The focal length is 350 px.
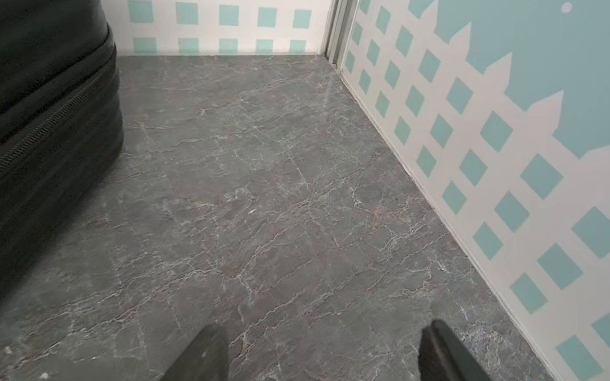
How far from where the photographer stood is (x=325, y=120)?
47.4 centimetres

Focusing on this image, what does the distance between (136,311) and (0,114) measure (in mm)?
148

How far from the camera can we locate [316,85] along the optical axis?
1.735ft

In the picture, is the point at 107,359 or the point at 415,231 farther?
the point at 415,231

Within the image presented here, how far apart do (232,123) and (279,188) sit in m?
0.113

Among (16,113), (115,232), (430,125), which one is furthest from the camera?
(430,125)

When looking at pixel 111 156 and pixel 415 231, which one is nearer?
pixel 111 156

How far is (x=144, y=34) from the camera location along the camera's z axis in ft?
1.629

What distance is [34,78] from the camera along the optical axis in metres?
0.226

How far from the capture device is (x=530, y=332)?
0.353 meters

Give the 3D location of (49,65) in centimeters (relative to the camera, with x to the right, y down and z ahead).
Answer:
(-17.0, -7.9, 23.4)

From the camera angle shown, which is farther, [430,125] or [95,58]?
[430,125]

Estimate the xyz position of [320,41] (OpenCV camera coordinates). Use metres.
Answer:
(0.030, -0.251, 0.601)

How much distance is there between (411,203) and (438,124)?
0.106 m

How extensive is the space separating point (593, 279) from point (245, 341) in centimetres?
29.5

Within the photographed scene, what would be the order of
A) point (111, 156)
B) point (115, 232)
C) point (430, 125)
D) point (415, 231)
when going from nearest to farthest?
point (115, 232) < point (111, 156) < point (415, 231) < point (430, 125)

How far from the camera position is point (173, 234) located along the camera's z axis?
0.317 metres

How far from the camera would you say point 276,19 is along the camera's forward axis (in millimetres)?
548

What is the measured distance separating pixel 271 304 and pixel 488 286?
0.217 meters

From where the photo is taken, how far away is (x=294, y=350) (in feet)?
0.892

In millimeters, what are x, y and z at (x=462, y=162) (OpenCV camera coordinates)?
(189, -32, 400)

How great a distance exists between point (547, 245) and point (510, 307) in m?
0.083

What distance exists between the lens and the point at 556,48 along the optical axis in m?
0.283
